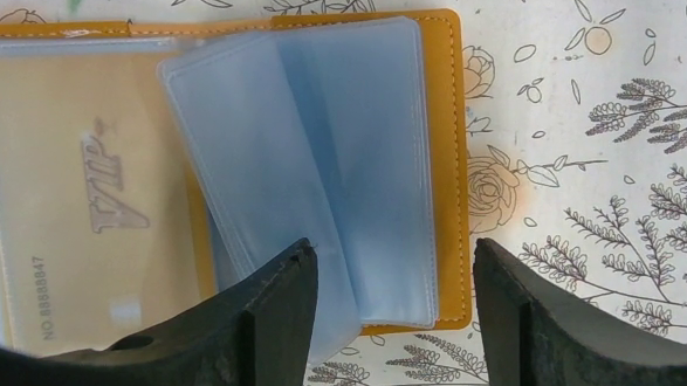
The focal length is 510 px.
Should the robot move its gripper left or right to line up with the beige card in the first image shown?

Left.

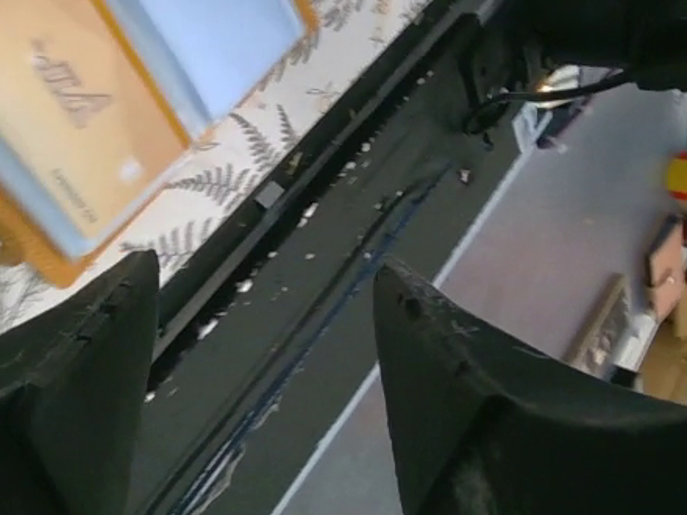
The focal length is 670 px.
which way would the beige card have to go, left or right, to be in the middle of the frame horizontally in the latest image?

Right.

